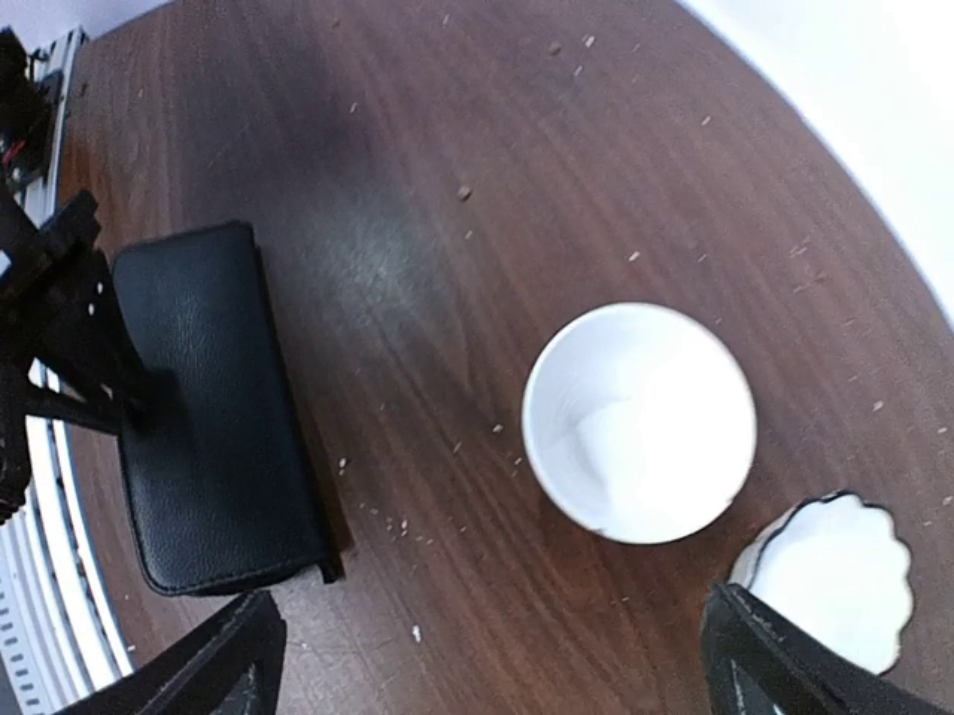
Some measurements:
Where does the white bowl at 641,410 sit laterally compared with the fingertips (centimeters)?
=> 8.8cm right
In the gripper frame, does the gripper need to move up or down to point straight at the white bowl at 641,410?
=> down
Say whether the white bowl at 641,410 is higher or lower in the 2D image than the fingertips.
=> higher
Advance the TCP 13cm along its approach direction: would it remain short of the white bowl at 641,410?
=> yes
